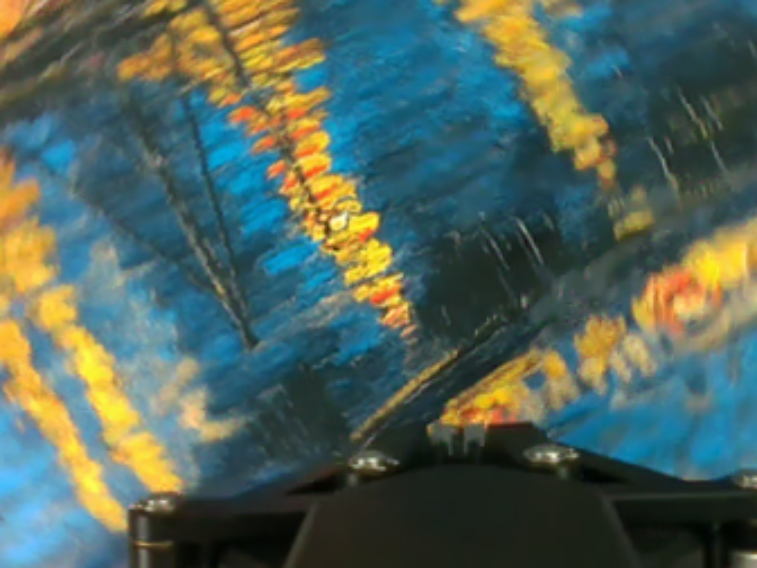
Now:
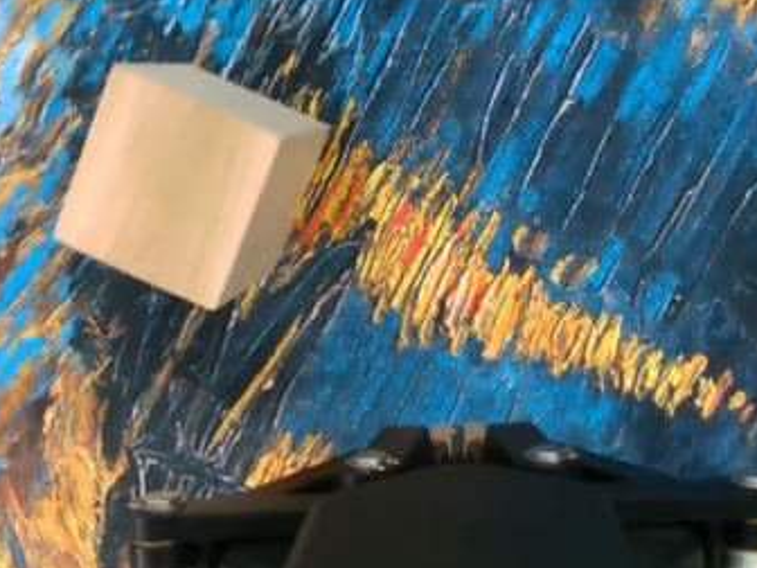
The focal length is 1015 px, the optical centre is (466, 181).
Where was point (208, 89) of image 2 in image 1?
out of view
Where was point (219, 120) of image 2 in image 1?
out of view
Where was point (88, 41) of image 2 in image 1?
out of view
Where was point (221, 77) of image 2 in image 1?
out of view
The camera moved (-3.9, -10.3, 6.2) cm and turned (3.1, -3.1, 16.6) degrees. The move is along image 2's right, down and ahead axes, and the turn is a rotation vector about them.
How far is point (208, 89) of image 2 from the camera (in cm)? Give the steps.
Match in image 1: out of view, so can't triangulate
Estimated depth ≈ 34.6 cm
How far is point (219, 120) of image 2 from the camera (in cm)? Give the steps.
Match in image 1: out of view, so can't triangulate
Estimated depth ≈ 31.9 cm
